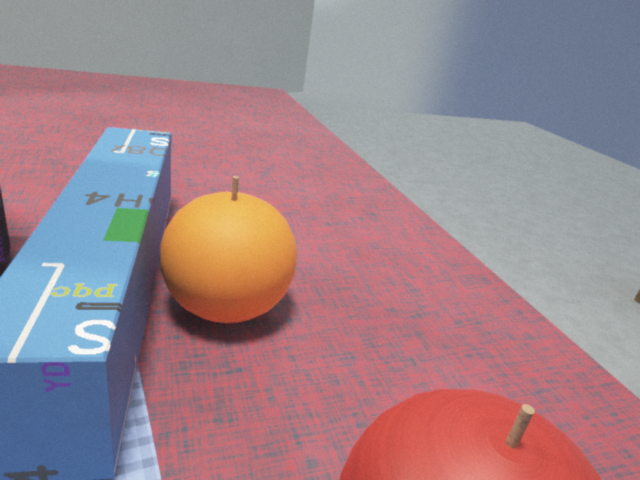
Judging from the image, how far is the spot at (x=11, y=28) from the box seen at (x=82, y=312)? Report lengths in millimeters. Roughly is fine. 3503
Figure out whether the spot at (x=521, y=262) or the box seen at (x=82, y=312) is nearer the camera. box seen at (x=82, y=312)
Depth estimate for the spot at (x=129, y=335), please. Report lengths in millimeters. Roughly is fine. 160
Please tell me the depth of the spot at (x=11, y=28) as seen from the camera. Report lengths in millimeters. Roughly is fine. 2868
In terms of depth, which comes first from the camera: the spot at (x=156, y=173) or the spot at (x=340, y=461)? spot at (x=340, y=461)
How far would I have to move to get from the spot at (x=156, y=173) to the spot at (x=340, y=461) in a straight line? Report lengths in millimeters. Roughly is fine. 155
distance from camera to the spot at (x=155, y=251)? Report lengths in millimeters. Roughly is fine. 232
